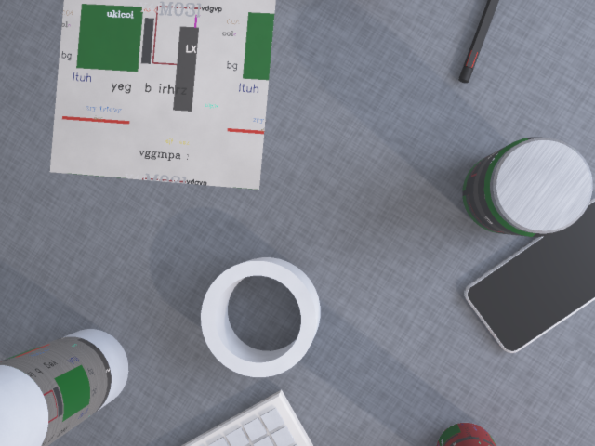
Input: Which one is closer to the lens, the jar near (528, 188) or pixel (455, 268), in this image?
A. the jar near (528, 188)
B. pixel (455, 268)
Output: A
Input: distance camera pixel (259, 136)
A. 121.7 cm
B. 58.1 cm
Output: B
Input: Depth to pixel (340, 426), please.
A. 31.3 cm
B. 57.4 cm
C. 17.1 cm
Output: B
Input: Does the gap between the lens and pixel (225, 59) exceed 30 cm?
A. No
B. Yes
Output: B
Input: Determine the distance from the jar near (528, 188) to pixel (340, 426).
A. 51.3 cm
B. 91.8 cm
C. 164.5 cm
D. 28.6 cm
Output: D
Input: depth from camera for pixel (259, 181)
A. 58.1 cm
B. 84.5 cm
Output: A
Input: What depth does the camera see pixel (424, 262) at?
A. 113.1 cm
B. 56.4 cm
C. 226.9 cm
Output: B
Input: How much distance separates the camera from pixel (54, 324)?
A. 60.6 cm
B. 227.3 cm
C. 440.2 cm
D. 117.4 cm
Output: A
